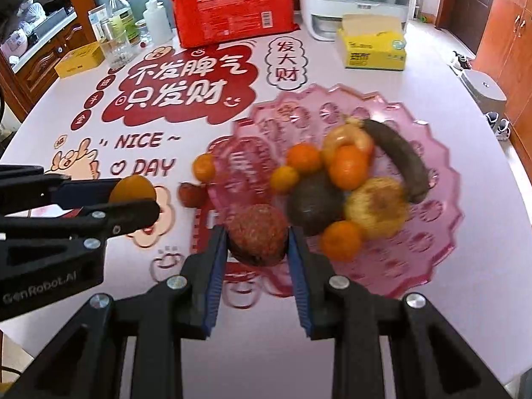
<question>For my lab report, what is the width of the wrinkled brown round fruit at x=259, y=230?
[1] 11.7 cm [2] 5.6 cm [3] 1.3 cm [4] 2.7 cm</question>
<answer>4</answer>
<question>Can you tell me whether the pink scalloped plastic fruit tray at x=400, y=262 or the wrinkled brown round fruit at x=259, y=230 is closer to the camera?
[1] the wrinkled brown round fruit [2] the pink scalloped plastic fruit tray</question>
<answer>1</answer>
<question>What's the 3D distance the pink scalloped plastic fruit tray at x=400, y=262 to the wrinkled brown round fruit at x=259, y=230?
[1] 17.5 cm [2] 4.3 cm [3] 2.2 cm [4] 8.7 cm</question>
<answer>1</answer>
